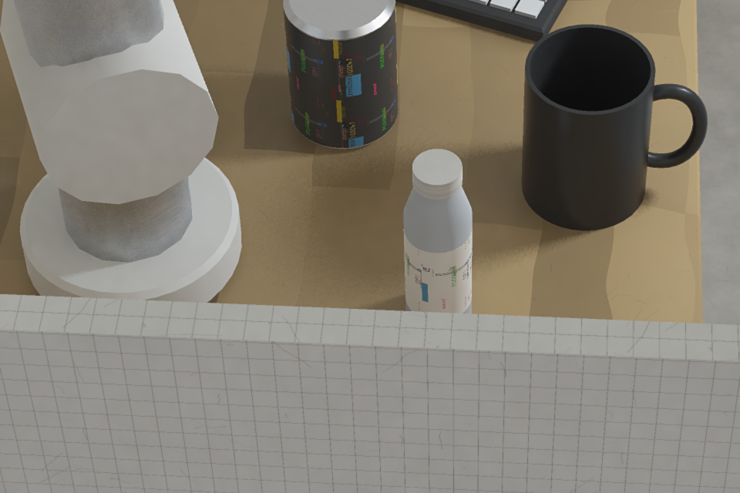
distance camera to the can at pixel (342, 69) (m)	1.56
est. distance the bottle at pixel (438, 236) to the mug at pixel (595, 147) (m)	0.14
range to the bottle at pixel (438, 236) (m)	1.43
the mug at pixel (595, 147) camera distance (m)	1.50
